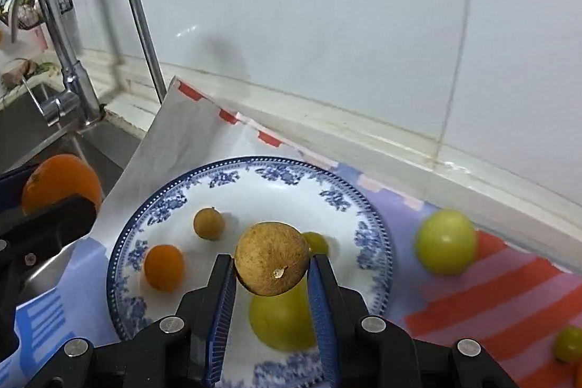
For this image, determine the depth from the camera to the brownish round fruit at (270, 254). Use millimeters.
108 millimeters
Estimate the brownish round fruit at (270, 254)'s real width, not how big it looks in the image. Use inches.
1.0 inches
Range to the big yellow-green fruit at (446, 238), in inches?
7.7 inches
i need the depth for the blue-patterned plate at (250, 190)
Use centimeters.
29.1 centimeters
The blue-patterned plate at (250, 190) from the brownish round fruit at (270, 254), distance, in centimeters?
18.4 centimeters
